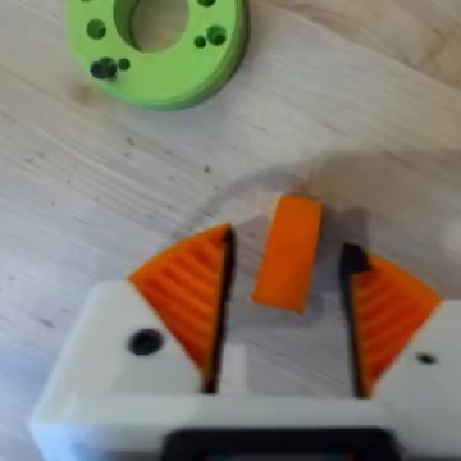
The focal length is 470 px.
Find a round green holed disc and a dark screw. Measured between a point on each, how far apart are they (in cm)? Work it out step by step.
Round green holed disc: pixel (168, 78), depth: about 23.2 cm
Dark screw: pixel (103, 68), depth: about 22.9 cm
Difference in the image plane: about 3.2 cm
Depth difference = 23.2 - 22.9 = 0.3 cm
Straight-line distance = sqrt(difference in the image plane^2 + depth difference^2) = sqrt(3.2^2 + 0.3^2) = 3.2 cm
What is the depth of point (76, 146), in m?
0.257
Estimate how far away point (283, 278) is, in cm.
17.6
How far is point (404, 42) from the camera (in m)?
0.243
